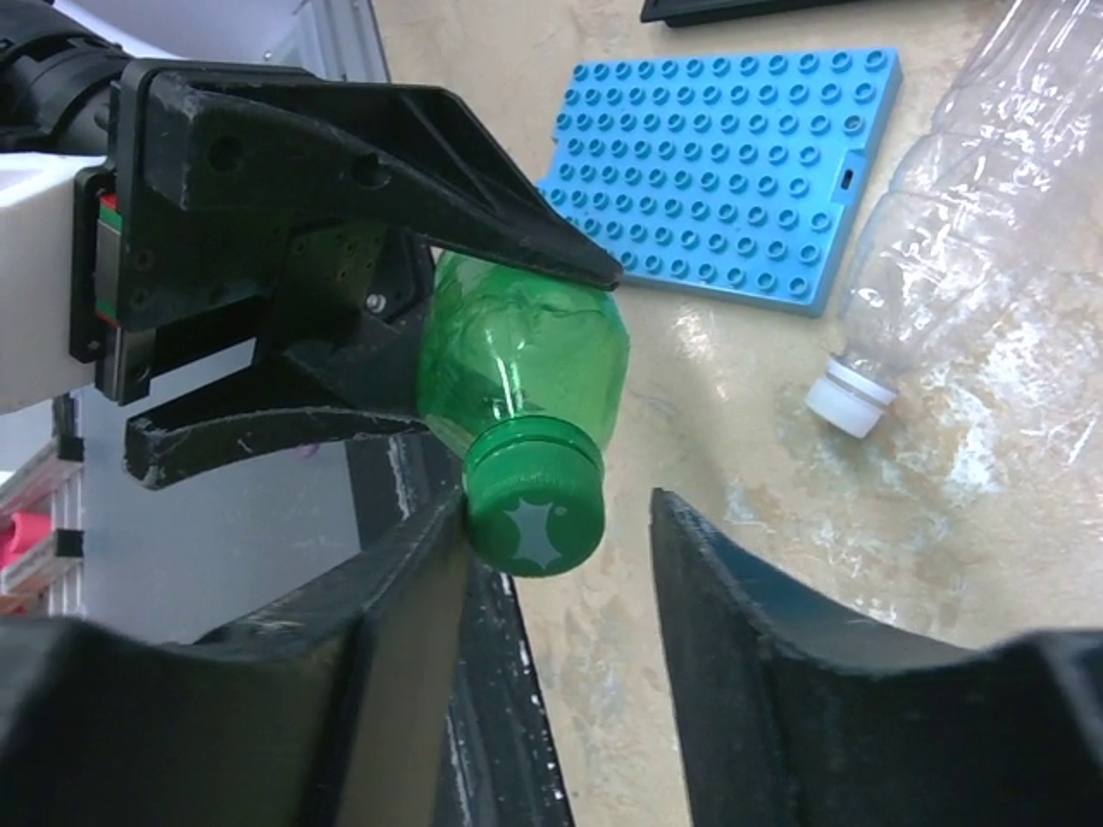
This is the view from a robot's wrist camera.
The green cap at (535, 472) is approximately 2.8cm in width.
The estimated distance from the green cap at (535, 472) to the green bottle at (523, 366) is 3.6cm.
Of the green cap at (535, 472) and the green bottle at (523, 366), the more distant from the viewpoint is the green bottle.
